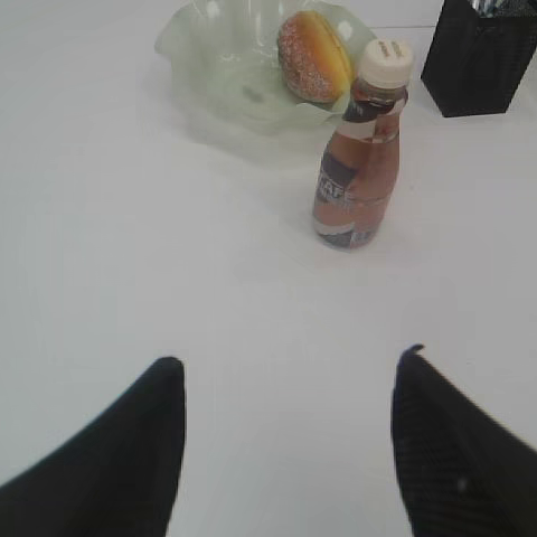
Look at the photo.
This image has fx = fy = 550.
Is the bottle beyond where the jaws end up after a 70 cm advance along their pointing direction?

No

By how much, and which way, is the bottle off to the side of the gripper?

Right: 5.2 cm

